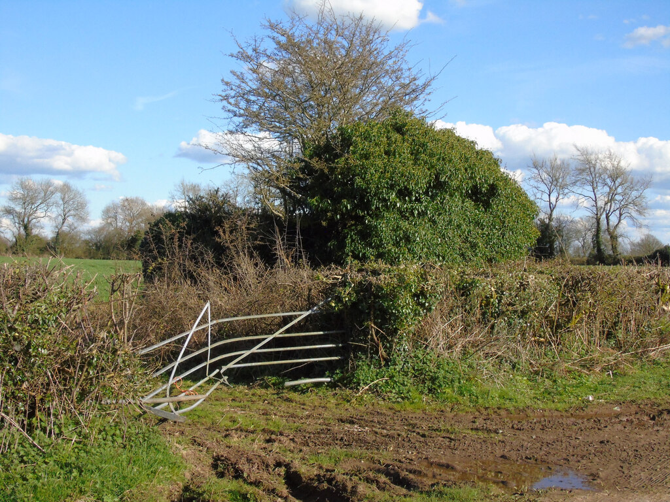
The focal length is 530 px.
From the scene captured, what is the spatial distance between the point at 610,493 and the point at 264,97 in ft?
56.1

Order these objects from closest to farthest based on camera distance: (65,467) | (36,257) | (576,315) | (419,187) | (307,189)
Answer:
1. (65,467)
2. (36,257)
3. (576,315)
4. (419,187)
5. (307,189)

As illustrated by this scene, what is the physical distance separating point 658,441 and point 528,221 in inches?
405

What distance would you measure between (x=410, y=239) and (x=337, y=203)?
2.30 m

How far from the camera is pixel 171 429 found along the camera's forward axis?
23.7 ft

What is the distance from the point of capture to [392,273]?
30.2 feet

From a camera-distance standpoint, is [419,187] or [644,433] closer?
[644,433]

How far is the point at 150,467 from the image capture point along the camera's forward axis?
549 cm

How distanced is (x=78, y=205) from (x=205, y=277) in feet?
131

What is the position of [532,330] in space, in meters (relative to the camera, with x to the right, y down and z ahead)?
(3.86, 1.56, 10.33)

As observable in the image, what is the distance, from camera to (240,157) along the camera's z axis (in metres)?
19.1

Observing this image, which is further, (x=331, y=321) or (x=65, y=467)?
(x=331, y=321)

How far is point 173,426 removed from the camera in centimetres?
738

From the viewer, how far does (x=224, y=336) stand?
10.9 meters

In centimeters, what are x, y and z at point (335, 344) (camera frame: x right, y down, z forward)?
(1, 168, 943)

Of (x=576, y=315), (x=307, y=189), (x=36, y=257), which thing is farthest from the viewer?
(x=307, y=189)

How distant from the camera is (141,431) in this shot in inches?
234

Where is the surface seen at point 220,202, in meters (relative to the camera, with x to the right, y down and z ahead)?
(-4.07, -1.71, 18.81)

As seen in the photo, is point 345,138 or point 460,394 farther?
point 345,138

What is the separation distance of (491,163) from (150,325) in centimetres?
1094

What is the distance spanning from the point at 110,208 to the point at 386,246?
31.7m

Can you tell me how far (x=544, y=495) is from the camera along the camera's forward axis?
540 centimetres

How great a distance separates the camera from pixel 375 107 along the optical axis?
20531 mm
